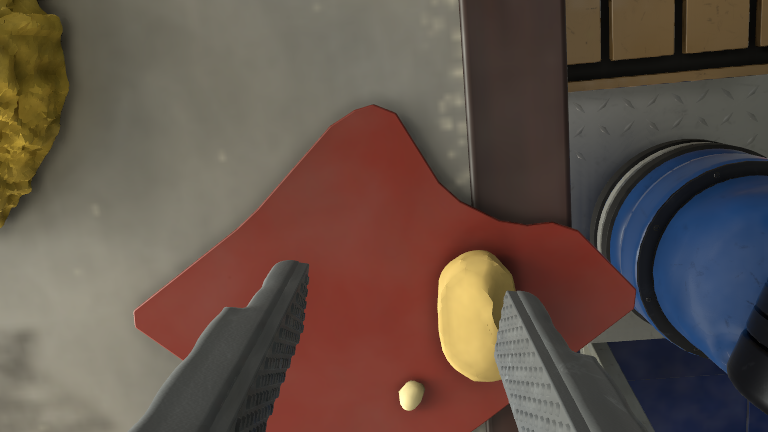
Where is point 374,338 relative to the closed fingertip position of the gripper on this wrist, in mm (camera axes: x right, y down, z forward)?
(-10, 20, 54)

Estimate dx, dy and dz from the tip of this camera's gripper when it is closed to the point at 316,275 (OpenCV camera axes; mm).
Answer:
(-34, -7, 49)

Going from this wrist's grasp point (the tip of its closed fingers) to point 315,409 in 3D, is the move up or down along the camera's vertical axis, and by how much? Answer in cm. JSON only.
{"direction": "down", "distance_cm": 5.2}

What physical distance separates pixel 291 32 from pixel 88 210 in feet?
0.365

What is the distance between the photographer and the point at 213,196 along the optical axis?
0.252 meters

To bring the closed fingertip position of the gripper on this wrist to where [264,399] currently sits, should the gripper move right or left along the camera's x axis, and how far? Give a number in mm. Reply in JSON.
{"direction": "left", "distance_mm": 33}

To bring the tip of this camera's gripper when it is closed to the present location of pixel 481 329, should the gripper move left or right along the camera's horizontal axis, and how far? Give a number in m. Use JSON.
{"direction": "right", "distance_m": 0.032}

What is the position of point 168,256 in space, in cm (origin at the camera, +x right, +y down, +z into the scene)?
(-9.0, 1.7, 25.9)

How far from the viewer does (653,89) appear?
711mm

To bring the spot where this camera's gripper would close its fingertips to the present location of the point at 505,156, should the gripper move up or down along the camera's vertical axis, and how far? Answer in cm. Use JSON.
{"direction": "up", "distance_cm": 5.5}

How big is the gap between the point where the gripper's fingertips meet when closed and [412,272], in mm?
48

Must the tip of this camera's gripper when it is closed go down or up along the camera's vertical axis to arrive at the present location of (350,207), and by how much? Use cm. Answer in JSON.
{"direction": "up", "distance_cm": 3.5}

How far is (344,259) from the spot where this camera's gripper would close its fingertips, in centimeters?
5.3

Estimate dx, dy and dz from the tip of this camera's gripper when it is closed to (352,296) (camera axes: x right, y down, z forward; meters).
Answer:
(-0.019, 0.002, 0.050)

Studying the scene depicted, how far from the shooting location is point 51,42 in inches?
9.16

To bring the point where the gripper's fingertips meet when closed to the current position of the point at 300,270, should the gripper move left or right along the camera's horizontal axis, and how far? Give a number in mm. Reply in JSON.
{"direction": "left", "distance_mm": 32}

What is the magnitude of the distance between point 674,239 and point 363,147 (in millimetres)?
414

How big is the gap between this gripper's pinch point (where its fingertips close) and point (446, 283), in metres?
0.043

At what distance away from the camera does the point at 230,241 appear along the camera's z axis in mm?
253

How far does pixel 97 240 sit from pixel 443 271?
5.66 inches
